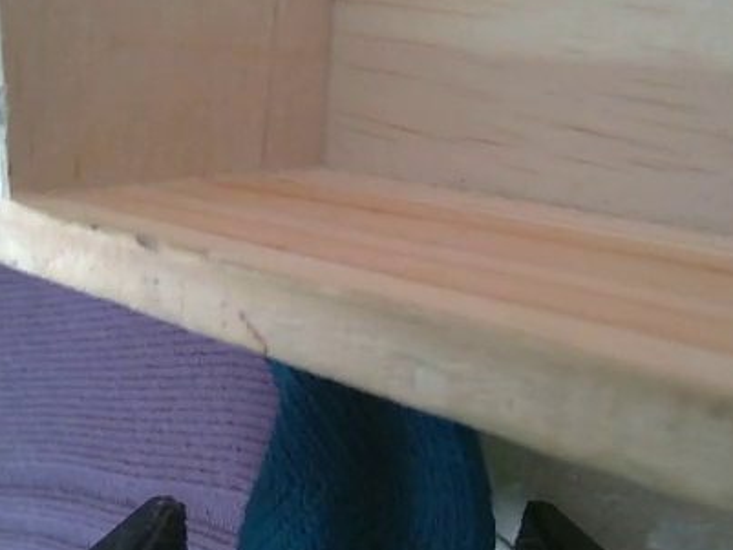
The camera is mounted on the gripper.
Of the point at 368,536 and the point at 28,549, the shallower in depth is the point at 368,536.
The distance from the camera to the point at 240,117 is 3 inches.
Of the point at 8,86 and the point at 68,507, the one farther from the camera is the point at 68,507.
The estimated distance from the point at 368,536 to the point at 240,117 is 2 inches.
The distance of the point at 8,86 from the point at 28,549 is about 5 inches.
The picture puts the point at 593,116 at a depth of 3 inches.
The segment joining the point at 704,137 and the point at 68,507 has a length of 5 inches.
